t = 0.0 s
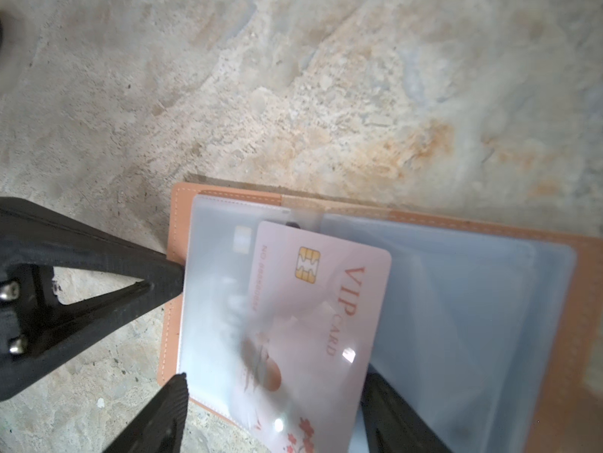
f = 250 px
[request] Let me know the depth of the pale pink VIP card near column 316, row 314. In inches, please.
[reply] 3.6 inches.
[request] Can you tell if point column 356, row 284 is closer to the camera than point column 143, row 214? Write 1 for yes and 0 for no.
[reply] 1
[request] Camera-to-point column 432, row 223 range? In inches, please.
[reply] 3.7 inches.
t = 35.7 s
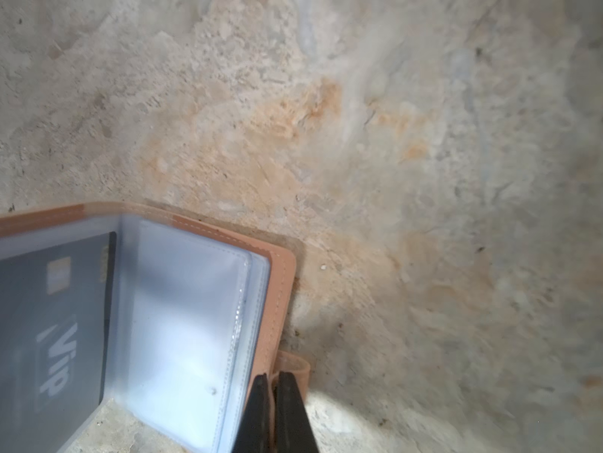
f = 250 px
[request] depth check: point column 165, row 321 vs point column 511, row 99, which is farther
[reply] Point column 165, row 321.
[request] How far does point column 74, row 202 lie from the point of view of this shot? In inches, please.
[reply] 4.8 inches.
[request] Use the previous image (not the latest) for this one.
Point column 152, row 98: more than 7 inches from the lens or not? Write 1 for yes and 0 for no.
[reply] 0
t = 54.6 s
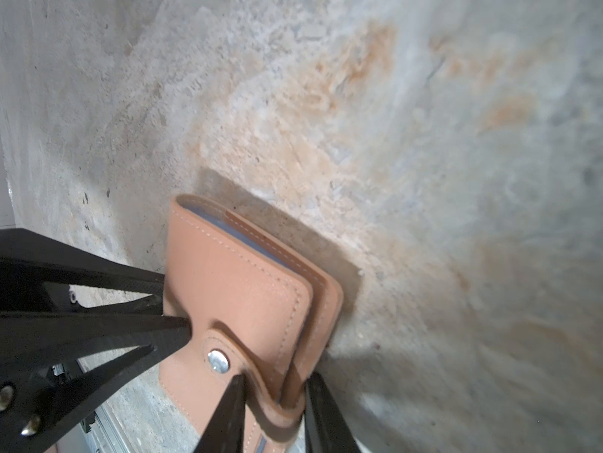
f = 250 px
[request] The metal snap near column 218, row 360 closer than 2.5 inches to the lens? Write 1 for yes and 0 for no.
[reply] 0
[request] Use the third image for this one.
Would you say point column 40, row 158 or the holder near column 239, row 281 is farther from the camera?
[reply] Point column 40, row 158.
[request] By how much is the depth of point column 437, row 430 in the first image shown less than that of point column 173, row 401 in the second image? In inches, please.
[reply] 1.1 inches.
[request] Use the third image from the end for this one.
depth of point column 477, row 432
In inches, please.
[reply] 3.4 inches.
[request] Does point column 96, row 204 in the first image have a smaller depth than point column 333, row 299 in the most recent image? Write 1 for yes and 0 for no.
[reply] 0
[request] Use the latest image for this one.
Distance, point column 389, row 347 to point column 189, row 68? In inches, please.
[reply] 5.0 inches.
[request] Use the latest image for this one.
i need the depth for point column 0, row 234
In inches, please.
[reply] 4.4 inches.
